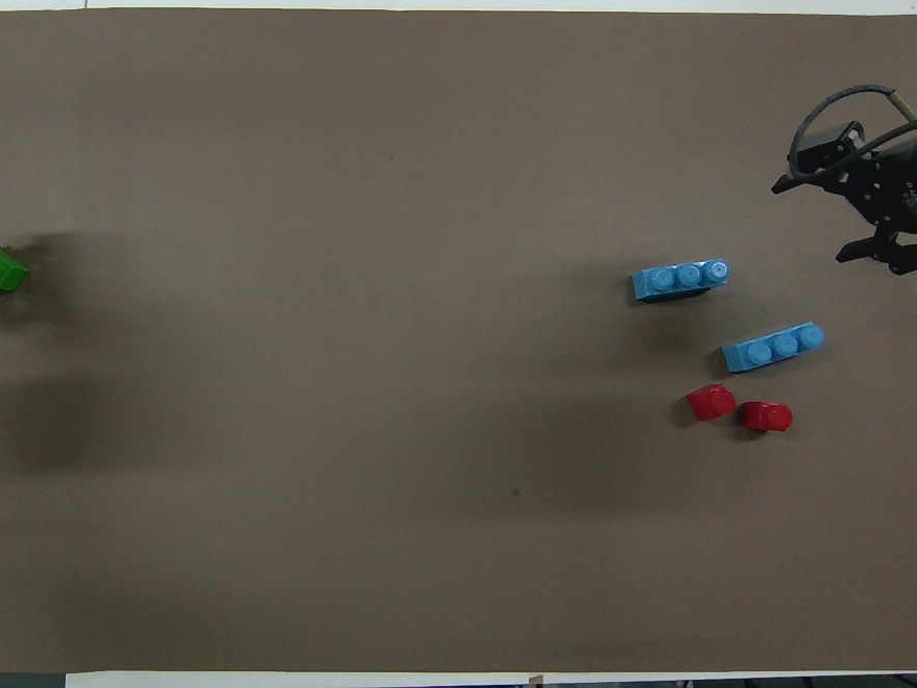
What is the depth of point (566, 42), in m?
0.892
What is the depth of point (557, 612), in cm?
81.7
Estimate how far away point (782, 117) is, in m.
0.884
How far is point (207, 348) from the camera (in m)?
0.852
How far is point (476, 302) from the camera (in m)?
0.857
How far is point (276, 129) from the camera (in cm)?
88.5
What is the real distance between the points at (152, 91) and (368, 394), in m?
0.461
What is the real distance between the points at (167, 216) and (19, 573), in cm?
44.5
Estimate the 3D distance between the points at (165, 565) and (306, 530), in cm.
16.6
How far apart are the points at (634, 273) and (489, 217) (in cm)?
18.6
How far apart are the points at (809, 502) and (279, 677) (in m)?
0.645
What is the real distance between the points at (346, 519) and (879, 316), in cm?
67.7
